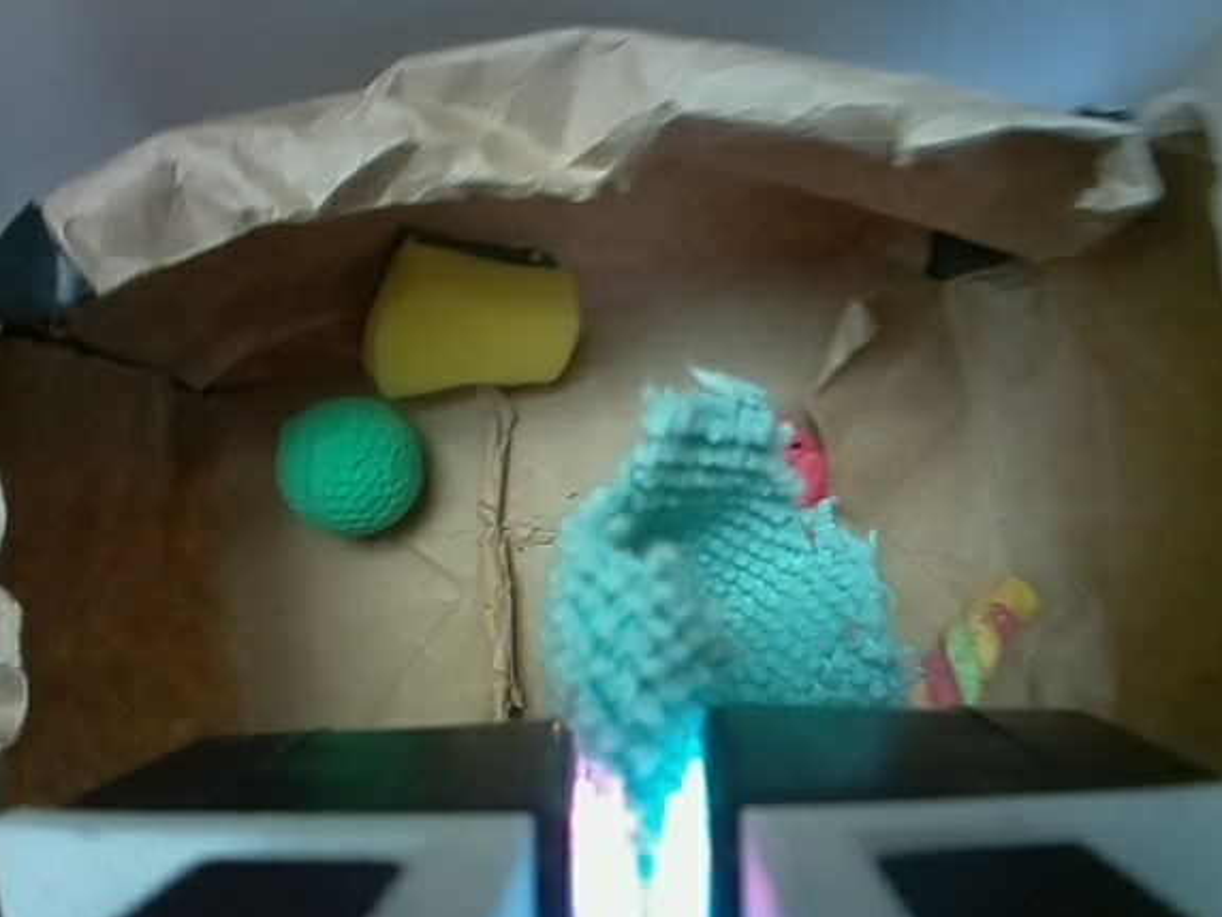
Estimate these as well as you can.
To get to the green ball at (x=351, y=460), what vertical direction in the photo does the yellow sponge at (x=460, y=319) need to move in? down
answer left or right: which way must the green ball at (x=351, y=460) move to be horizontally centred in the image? right
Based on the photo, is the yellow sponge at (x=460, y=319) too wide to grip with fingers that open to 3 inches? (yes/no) no
